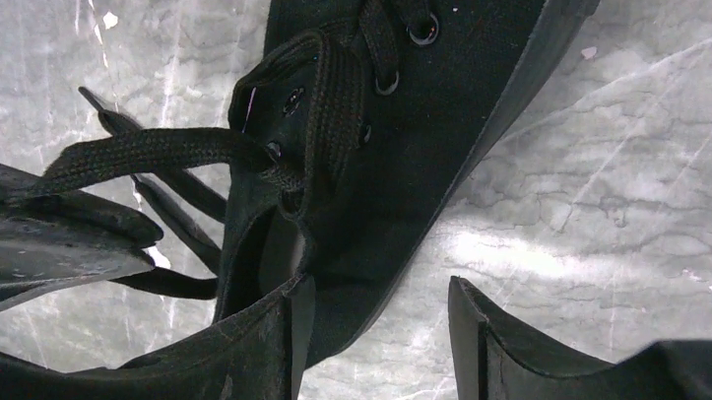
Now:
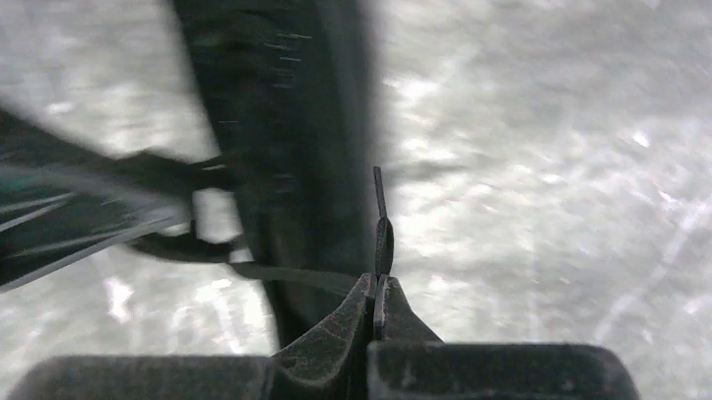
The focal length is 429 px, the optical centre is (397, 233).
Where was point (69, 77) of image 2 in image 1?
out of view
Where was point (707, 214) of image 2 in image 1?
out of view
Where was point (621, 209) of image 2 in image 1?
out of view
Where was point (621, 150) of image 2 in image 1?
out of view
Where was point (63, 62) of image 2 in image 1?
out of view
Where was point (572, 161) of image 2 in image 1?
out of view
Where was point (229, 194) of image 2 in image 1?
moved
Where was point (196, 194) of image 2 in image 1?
moved
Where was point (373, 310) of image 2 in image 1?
on the gripper
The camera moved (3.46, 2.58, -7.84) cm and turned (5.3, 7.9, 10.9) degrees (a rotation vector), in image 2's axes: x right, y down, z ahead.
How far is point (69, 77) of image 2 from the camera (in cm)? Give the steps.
In image 1: out of view, so can't triangulate
Depth by eye ≈ 24.8 cm
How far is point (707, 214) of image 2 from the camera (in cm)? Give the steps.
In image 1: out of view, so can't triangulate
Depth by eye ≈ 23.2 cm
